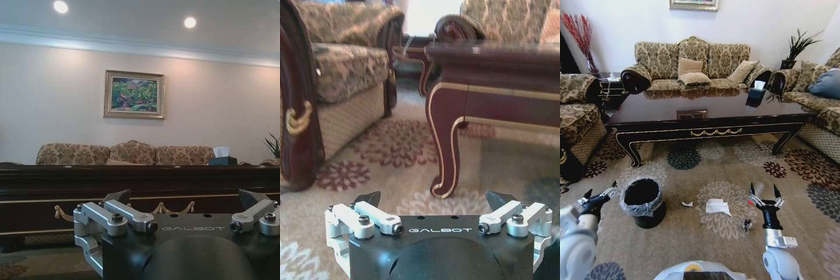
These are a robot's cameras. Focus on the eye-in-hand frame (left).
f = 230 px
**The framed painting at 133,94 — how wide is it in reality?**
Roughly 0.79 meters

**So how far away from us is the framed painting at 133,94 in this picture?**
Roughly 3.09 meters

